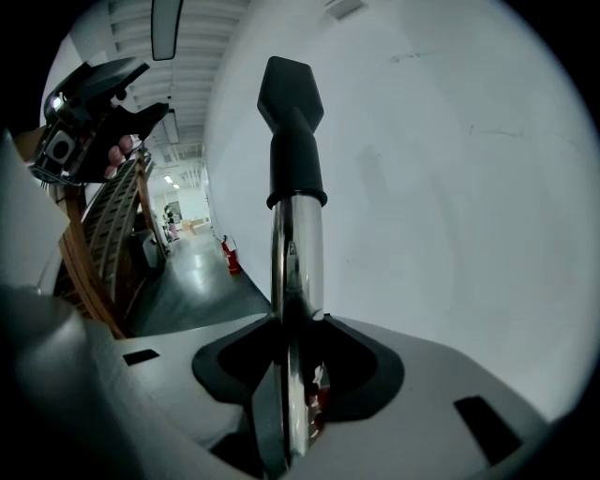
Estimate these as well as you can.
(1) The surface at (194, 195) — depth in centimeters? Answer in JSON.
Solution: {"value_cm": 401.9}
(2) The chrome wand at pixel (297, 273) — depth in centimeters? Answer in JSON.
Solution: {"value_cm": 8.7}
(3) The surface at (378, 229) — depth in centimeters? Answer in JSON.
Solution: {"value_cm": 26.3}
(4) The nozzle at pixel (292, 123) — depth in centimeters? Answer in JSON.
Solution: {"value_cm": 10.5}
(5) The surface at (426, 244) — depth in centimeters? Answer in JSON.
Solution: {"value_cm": 19.4}
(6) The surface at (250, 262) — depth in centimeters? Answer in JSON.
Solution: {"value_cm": 115.8}
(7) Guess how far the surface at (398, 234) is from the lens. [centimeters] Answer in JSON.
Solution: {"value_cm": 23.1}
